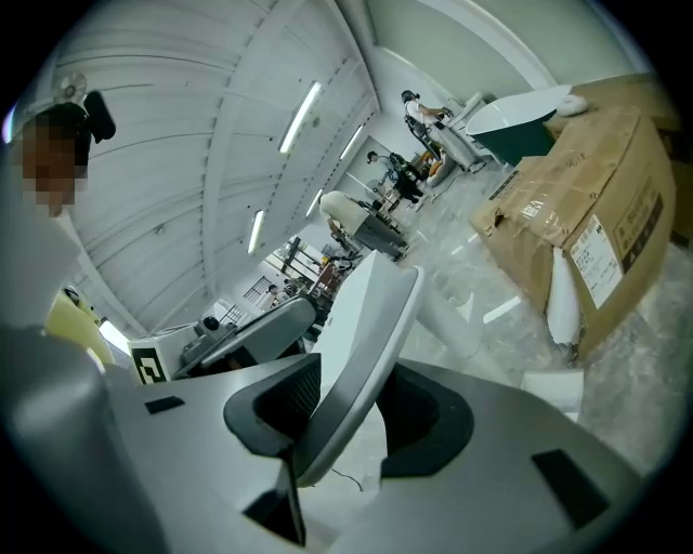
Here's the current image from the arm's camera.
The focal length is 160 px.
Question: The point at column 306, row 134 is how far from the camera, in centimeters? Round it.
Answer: 271 centimeters

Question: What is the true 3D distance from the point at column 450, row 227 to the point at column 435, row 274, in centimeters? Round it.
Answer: 70 centimeters

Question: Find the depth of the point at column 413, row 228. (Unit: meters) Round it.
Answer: 2.82 meters

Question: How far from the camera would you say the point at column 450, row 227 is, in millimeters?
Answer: 1734 millimeters

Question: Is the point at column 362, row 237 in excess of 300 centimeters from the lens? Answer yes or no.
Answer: no

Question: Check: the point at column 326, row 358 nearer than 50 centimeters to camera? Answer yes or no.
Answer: no

